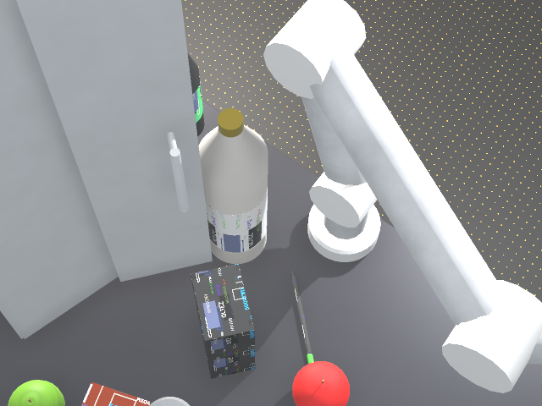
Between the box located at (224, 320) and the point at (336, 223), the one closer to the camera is the box located at (224, 320).
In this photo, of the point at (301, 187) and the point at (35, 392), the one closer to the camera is the point at (35, 392).
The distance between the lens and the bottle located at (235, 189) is 40.7 inches.
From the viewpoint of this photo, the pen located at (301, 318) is 46.6 inches away.
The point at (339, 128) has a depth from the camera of 36.1 inches.
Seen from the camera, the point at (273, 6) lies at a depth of 91.8 inches.
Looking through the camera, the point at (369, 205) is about 43.7 inches away.
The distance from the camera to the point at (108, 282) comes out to 47.8 inches.
